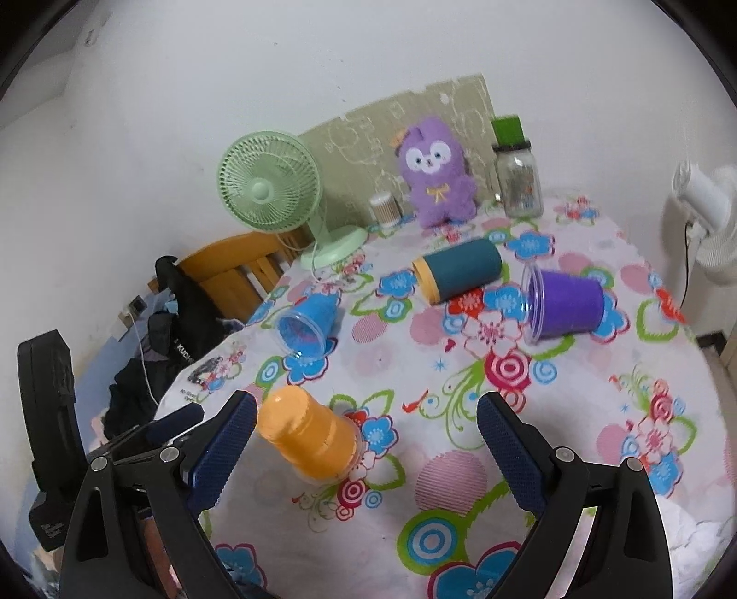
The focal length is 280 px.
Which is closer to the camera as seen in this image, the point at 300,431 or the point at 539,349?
the point at 300,431

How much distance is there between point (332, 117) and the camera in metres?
0.52

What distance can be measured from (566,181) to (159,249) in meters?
1.43

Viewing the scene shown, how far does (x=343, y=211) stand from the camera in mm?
684

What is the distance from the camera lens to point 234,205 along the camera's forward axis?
503mm

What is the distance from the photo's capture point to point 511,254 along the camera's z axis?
14.76 inches

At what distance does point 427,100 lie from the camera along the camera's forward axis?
17.72 inches

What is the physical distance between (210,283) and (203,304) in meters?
0.09

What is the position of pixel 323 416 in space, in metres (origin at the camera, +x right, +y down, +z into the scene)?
(-0.034, 0.080, 0.214)

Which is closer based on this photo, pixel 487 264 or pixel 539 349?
pixel 539 349

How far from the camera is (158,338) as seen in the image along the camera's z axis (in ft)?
2.88

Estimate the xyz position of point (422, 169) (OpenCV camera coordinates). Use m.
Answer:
(0.107, -0.278, 0.484)

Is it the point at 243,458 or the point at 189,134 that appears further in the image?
the point at 189,134

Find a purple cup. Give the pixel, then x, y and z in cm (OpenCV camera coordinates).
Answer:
[564,304], at (17.5, -1.0, 20.7)

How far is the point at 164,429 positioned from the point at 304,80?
0.69 meters

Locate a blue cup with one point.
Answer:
[306, 325]

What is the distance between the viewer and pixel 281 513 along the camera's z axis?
213 mm

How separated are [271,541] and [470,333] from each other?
300 millimetres

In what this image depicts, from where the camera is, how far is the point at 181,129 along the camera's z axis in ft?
1.92
